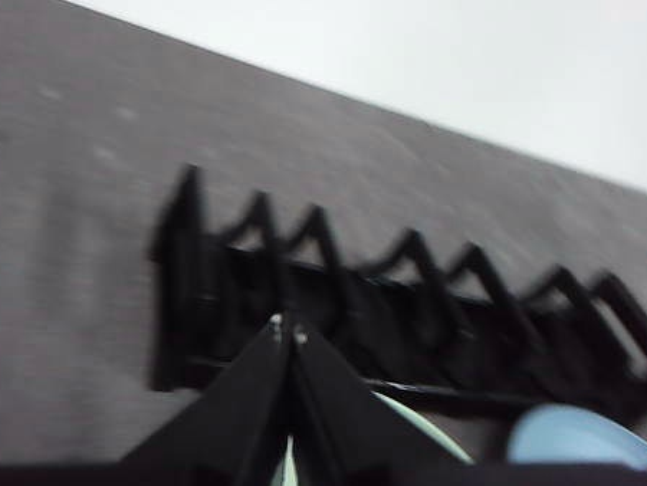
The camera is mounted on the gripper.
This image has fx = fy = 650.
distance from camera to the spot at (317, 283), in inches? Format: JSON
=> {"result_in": 18.9}
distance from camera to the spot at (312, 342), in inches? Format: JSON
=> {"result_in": 4.6}
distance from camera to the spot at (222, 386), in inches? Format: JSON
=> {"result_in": 3.9}
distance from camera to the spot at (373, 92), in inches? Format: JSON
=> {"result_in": 33.2}
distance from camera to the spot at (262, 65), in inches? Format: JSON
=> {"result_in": 30.8}
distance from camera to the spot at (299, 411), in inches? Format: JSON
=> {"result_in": 4.2}
